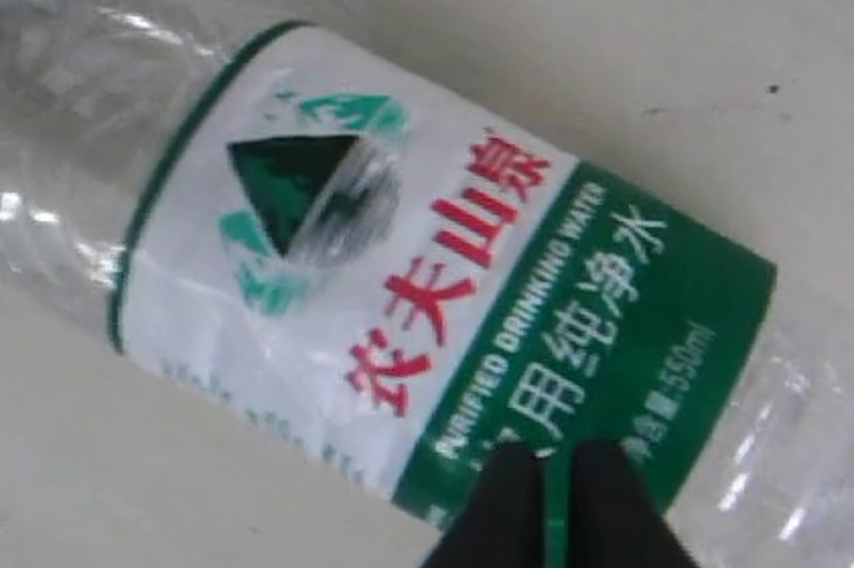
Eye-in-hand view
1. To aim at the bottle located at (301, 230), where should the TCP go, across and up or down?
1.6 inches to the left, 0.8 inches up
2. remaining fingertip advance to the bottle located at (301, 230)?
1.9 inches
